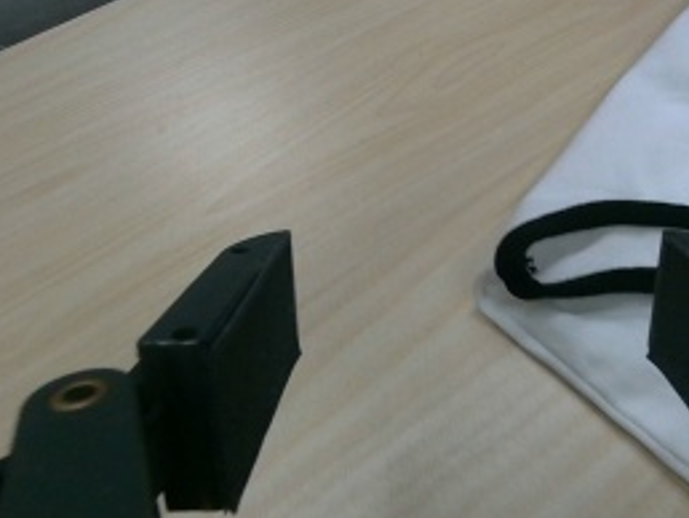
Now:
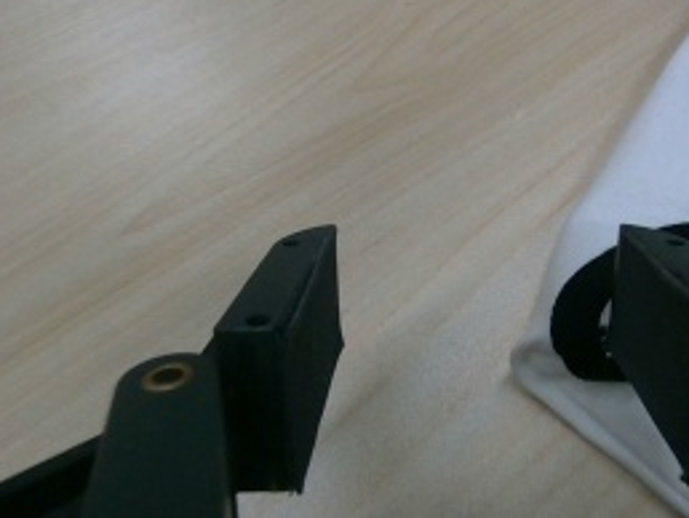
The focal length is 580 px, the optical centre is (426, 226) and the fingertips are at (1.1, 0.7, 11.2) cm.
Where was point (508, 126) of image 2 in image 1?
[489, 139]
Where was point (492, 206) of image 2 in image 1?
[470, 193]
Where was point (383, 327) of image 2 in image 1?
[383, 278]
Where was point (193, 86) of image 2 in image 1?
[260, 113]
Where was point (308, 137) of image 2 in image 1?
[341, 148]
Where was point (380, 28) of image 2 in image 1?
[400, 70]
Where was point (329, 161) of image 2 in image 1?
[356, 164]
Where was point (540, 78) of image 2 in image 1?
[516, 105]
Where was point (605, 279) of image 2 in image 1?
[539, 237]
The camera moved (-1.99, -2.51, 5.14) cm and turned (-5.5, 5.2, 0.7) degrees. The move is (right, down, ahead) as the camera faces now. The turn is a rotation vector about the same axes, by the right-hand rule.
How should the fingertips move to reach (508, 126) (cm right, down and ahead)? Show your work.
In image 1: (489, 139)
Lens distortion: small
Corrected for the turn = (489, 139) rotated by (5.5, -5.2, -0.7) degrees = (435, 81)
Parallax in x = 435 − 508 = -73 px
Pixels from centre = 435 − 426 = 9 px
Depth = (focal length × move right − pixels from centre × move ahead) / parallax = (580 × (-1.99) − 9 × 5.14) / (-73) = (-1154.2 − 46.26) / (-73) = -1200.46 / (-73) = 16.4 cm
Right of the camera = (x − centre x) × depth / focal length = (508 − 426) × 16.4 / 580 = 2.3 cm
Down from the camera = (y − centre y) × depth / focal length = (126 − 226) × 16.4 / 580 = -2.8 cm
Offset = (right, down, depth) − fingertips = (2.3, -2.8, 16.4) − (1.1, 0.7, 11.2) = (1.2, -3.5, 5.2) cm
Is that point where the fingertips would close? no
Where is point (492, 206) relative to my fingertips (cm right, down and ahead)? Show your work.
In image 1: (470, 193)
Lens distortion: small
Corrected for the turn = (470, 193) rotated by (5.5, -5.2, -0.7) degrees = (417, 137)
Parallax in x = 417 − 492 = -75 px
Pixels from centre = 417 − 426 = -9 px
Depth = (focal length × move right − pixels from centre × move ahead) / parallax = (580 × (-1.99) − (-9) × 5.14) / (-75) = (-1154.2 − (-46.26)) / (-75) = -1107.94 / (-75) = 14.8 cm
Right of the camera = (x − centre x) × depth / focal length = (492 − 426) × 14.8 / 580 = 1.7 cm
Down from the camera = (y − centre y) × depth / focal length = (206 − 226) × 14.8 / 580 = -0.5 cm
Offset = (right, down, depth) − fingertips = (1.7, -0.5, 14.8) − (1.1, 0.7, 11.2) = (0.6, -1.2, 3.6) cm
Is that point where the fingertips would close? no
